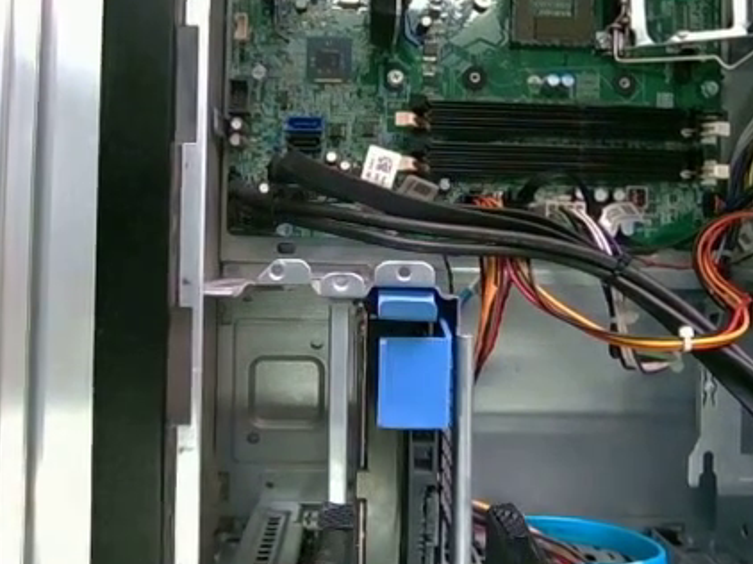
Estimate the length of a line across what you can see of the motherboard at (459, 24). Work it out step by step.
Actual span ≈ 22.4 cm
Edge pixels: (230, 18), (686, 30)
Apparent span = √((686 − 230)² + (30 − 18)²) = 456 px
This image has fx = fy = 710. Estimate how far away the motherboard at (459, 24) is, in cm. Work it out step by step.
Depth = focal length × actual span / apparent span = 710 × 22.4 / 456 = 34.9 cm
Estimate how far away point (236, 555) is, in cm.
29.0
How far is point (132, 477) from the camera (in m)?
0.182
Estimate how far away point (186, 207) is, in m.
0.190
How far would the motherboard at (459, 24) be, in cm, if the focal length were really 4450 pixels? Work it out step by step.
Depth = focal length × actual span / apparent span = 4450 × 22.4 / 456 = 218.6 cm
